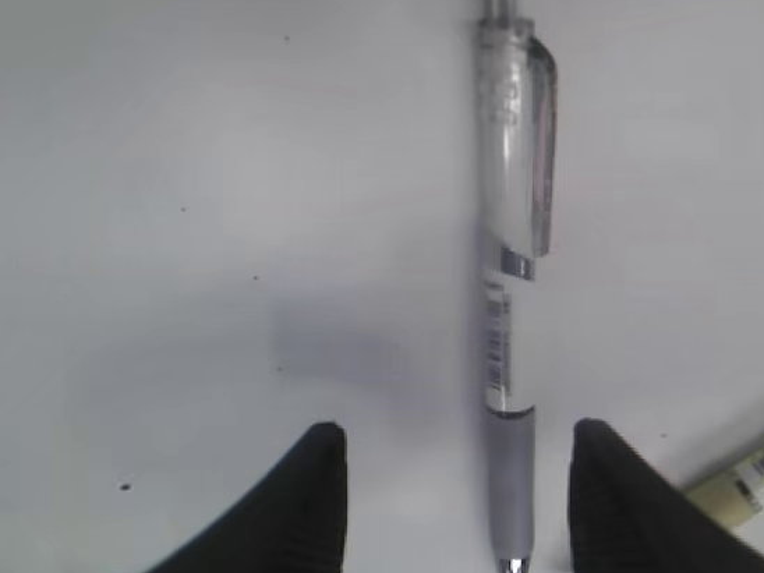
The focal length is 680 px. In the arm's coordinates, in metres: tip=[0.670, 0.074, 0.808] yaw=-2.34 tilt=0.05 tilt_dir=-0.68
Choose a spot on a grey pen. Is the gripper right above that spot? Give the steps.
Grey pen: pixel (516, 69)
Where the gripper would land: (457, 371)
Gap right in the image ~ 0.010 m
Gap up in the image ~ 0.067 m
Image right, in the arm's axes = (cos(yaw), sin(yaw)) = (cos(-2.34), sin(-2.34)) = (-0.696, -0.718)
Image up, in the arm's axes = (-sin(yaw), cos(yaw)) = (0.718, -0.696)
Move = gap right * image right + gap up * image up = 0.010 * (-0.696, -0.718) + 0.067 * (0.718, -0.696) = (0.041, -0.054) m
Goal = tip + move = (0.670, 0.074) + (0.041, -0.054) = (0.711, 0.020) m
Length of the move = sqrt(0.041**2 + (-0.054)**2) = 0.068 m
Lined up (within 0.02 m)? 0.068 >= 0.02, so no
